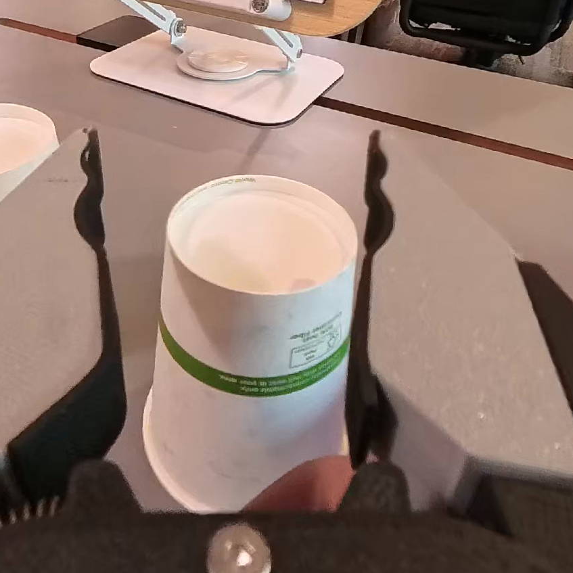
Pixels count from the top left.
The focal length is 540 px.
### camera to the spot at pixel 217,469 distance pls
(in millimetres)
209 millimetres

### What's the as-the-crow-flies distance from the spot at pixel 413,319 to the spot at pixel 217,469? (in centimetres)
14.5 centimetres

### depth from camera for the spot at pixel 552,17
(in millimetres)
1639 millimetres

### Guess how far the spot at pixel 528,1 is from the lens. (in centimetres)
165.6 centimetres

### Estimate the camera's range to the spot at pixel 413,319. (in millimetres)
84 millimetres

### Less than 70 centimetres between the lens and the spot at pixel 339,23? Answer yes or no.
yes

